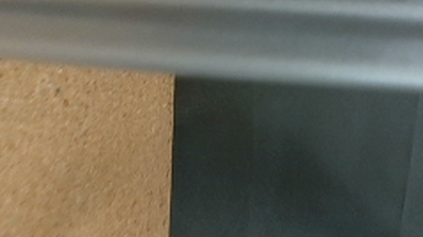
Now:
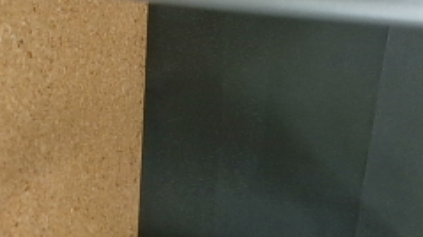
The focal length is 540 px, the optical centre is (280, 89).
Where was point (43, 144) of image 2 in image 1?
[78, 195]
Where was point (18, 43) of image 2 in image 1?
[55, 92]
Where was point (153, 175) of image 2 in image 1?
[182, 216]
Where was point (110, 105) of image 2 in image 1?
[141, 146]
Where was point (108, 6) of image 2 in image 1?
hidden
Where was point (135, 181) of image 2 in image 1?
[164, 223]
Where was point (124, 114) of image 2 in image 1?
[154, 155]
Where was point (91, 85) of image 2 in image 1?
[123, 129]
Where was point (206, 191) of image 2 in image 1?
[237, 231]
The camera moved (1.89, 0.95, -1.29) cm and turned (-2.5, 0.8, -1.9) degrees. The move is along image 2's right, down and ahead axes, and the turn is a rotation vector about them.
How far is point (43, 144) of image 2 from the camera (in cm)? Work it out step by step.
Same point in image 1: (78, 195)
Lens distortion: small
With the camera's turn undone = (78, 195) rotated by (2.5, -0.8, 1.9) degrees = (68, 164)
Parallax in x = 68 − 43 = 25 px
Pixels from centre = 68 − 280 = -212 px
Depth = (focal length × move right − pixels from centre × move ahead) / parallax = (540 × 1.89 − (-212) × (-1.29)) / 25 = (1020.6 − 273.48) / 25 = 747.12 / 25 = 29.9 cm
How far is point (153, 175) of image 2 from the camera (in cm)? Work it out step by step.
Same point in image 1: (182, 216)
Lens distortion: small
With the camera's turn undone = (182, 216) rotated by (2.5, -0.8, 1.9) degrees = (171, 188)
Parallax in x = 171 − 153 = 18 px
Pixels from centre = 171 − 280 = -109 px
Depth = (focal length × move right − pixels from centre × move ahead) / parallax = (540 × 1.89 − (-109) × (-1.29)) / 18 = (1020.6 − 140.61) / 18 = 879.99 / 18 = 48.9 cm
